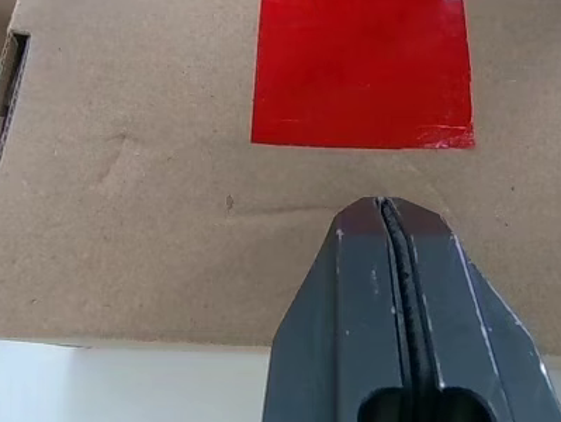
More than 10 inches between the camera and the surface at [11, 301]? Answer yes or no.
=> no
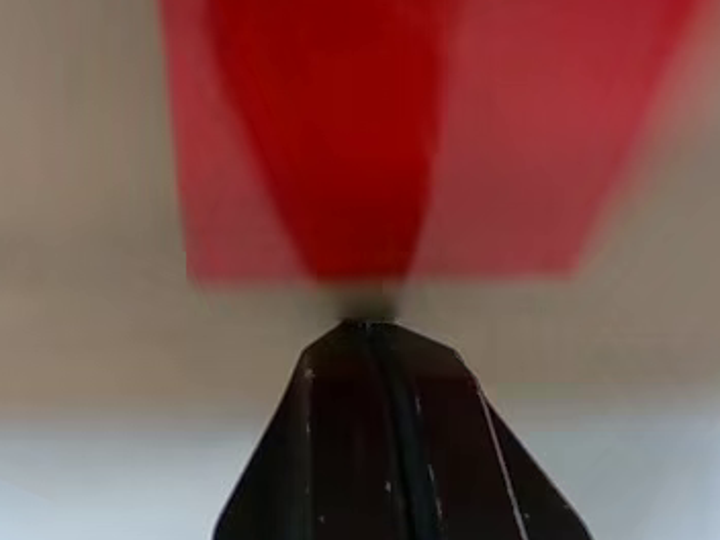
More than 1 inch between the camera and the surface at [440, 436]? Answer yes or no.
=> yes
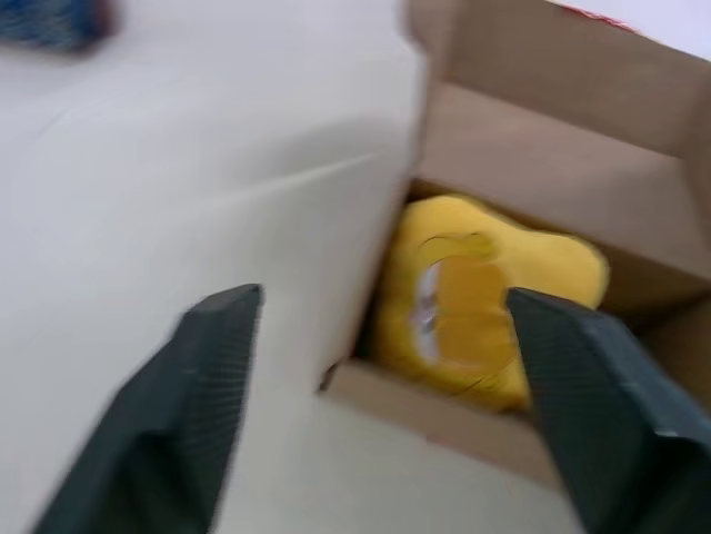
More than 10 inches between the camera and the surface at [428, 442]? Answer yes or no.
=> no
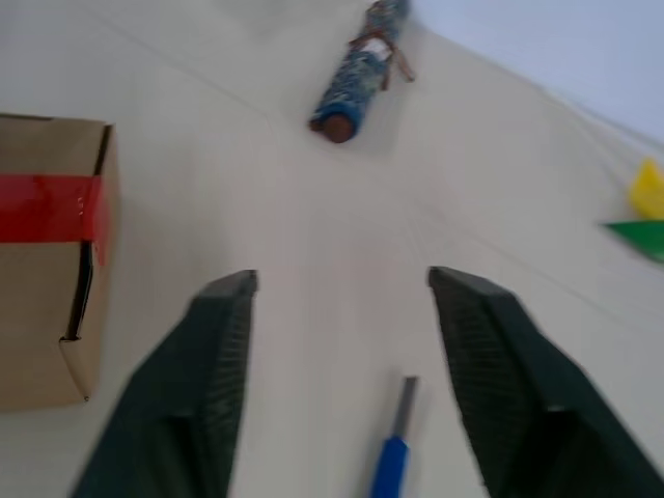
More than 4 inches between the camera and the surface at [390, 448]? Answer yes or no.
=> yes
